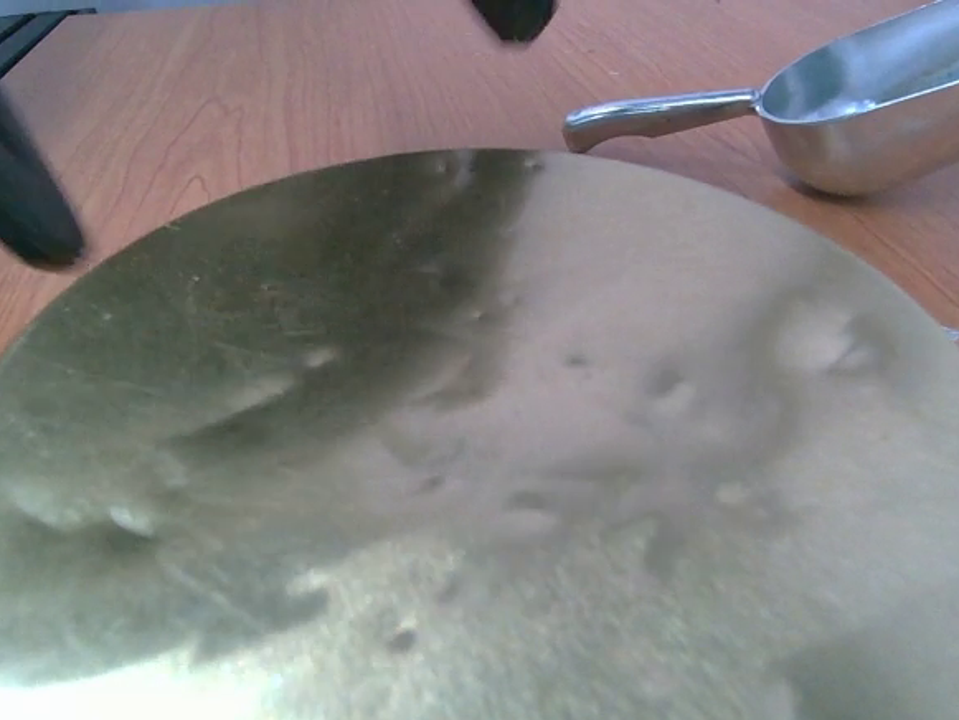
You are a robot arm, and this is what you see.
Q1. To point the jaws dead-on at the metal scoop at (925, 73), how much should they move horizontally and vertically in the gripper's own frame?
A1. Shift 5.3 inches to the right and 3.0 inches up.

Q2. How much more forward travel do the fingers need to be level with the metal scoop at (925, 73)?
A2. The metal scoop at (925, 73): 5.9 inches.

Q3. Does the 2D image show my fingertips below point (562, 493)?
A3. Yes.

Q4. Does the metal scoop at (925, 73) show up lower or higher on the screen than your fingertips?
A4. The metal scoop at (925, 73) is higher in the camera image.

